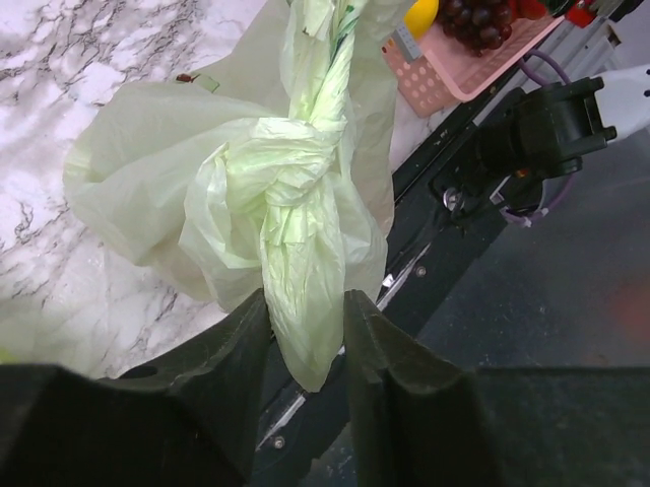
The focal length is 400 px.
How far do you reckon pixel 238,375 is from pixel 403,187?
[A] 77.5 centimetres
[B] 40.8 centimetres
[B] 40.8 centimetres

closer to camera: pixel 403,187 or pixel 51,35?
[A] pixel 51,35
[B] pixel 403,187
[A] pixel 51,35

Tell me the distance from the camera to pixel 196,467.
[A] 13.3 centimetres
[B] 3.2 centimetres
[C] 6.5 centimetres
[D] 1.6 centimetres
[C] 6.5 centimetres

please estimate depth for pixel 219,369
[A] 7.6 centimetres
[B] 3.8 centimetres
[A] 7.6 centimetres

Which is nearer to the camera, would you say: pixel 24,257 or pixel 238,375?
[A] pixel 24,257
[B] pixel 238,375
[B] pixel 238,375

What's the z-distance of pixel 7,112 from the camera?
[A] 33.7 centimetres
[B] 15.9 centimetres
[C] 3.6 centimetres
[D] 7.5 centimetres
[A] 33.7 centimetres

If I drew a straight line from pixel 24,257 to pixel 7,112, how long would it be?
[A] 6.0 centimetres
[B] 2.9 centimetres
[C] 12.5 centimetres
[C] 12.5 centimetres

